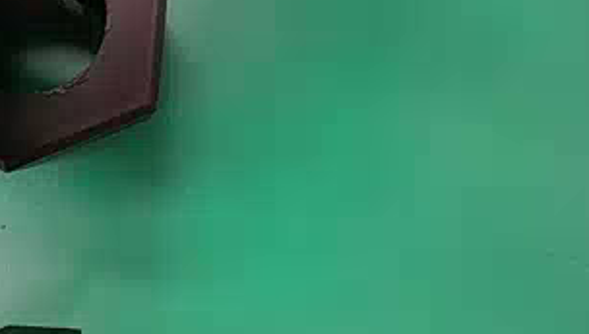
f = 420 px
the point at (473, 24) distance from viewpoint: 28 cm
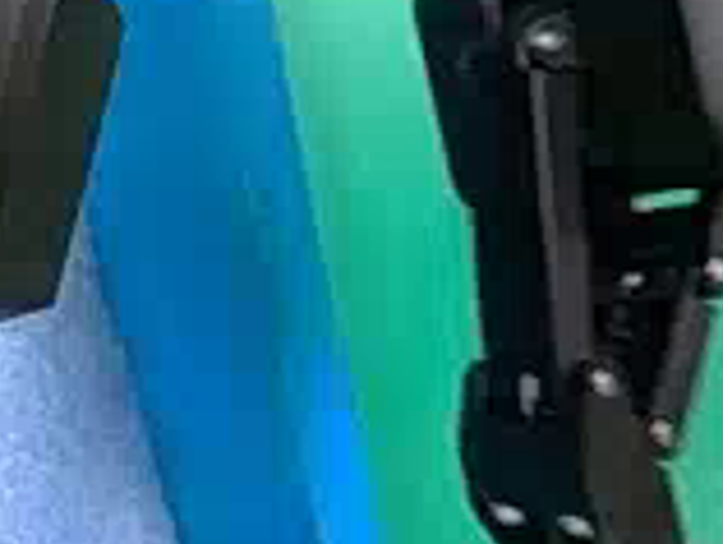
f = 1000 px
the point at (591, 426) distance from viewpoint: 14 cm
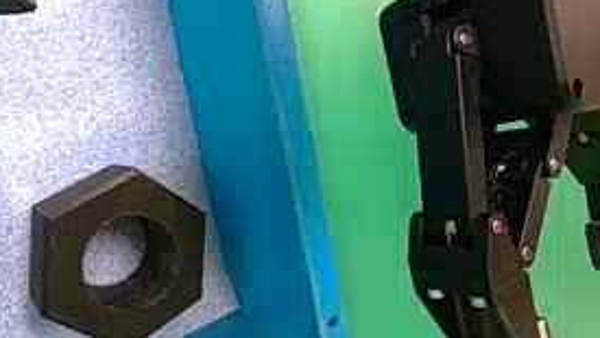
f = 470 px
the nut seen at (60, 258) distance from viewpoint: 22 cm
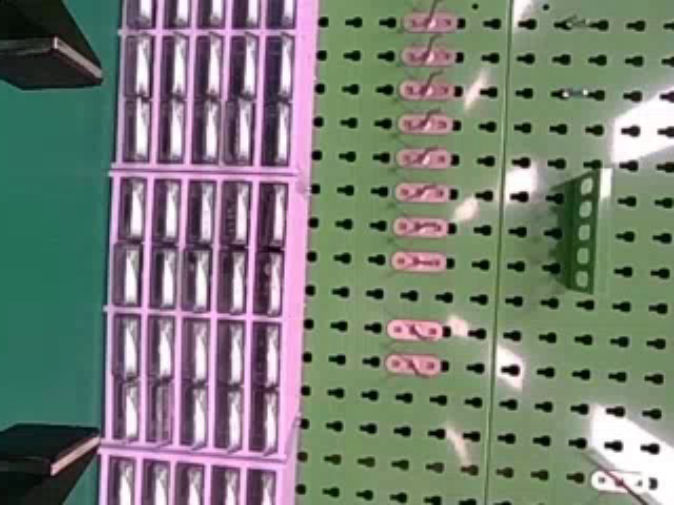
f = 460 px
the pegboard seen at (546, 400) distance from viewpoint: 65 cm
